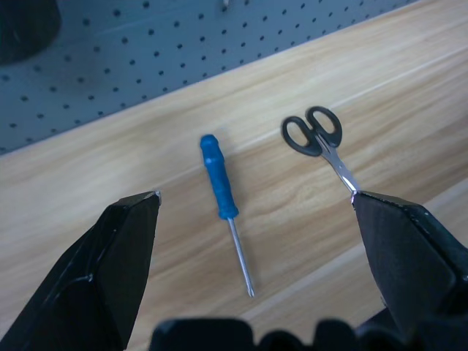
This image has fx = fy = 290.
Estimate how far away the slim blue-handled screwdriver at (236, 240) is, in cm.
26.8
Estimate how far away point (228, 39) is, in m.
0.329
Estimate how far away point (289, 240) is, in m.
0.263
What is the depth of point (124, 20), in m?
0.255
